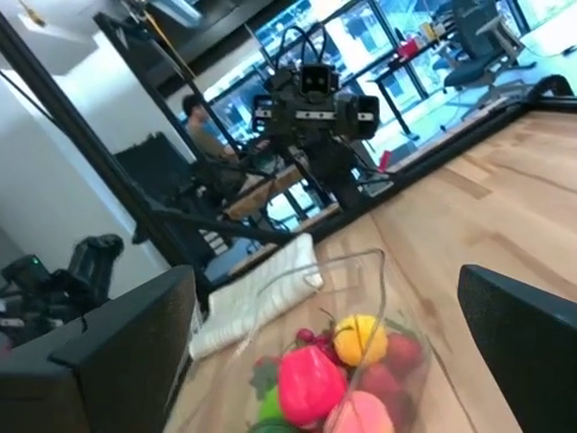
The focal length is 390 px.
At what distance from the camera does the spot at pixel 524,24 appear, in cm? 403.6 cm
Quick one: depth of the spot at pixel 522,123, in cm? 68.1 cm
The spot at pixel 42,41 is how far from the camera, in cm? 351.4 cm
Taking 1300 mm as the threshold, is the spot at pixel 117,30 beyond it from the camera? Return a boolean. true
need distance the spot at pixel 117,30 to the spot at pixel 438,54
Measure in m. 3.050 m
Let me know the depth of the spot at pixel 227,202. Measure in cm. 198.4 cm
